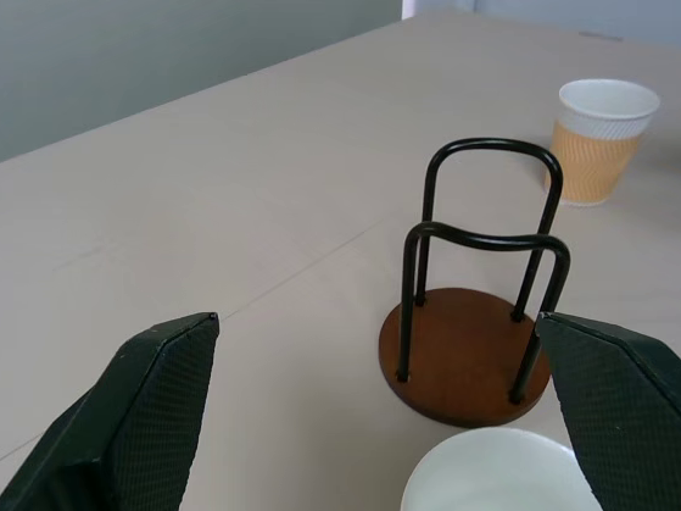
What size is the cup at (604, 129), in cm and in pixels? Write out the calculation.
True size ≈ 9.9 cm
Edges: (593, 204), (612, 80)
Size in pixels = √((612 − 593)² + (204 − 80)²) = 125 px
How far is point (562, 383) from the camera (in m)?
0.094
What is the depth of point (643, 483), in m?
0.069
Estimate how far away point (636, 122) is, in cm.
34.4
